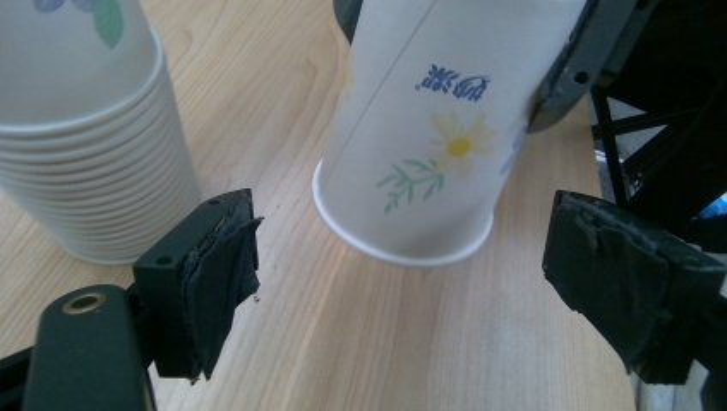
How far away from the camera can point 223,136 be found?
24.3 cm

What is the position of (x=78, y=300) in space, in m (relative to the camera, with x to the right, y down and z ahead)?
(-0.049, 0.017, 0.064)

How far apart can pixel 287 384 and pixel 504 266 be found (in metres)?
0.144

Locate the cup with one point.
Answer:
(424,129)

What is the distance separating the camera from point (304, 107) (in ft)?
0.896

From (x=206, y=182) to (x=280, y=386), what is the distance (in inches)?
4.85

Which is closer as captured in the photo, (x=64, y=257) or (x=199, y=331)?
(x=199, y=331)

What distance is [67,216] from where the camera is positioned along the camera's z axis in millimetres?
147

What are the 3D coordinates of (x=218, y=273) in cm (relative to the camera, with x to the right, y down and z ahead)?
(-3.0, 1.4, 7.8)

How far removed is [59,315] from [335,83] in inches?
10.38

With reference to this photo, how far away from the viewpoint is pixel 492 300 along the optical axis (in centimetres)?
21.5

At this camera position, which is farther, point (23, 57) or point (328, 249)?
point (328, 249)

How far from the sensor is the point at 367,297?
0.660 feet

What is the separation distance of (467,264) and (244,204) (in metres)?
0.165

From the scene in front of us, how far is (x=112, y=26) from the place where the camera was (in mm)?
108

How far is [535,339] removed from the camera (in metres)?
0.207

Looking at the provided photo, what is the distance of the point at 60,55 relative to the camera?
0.101m
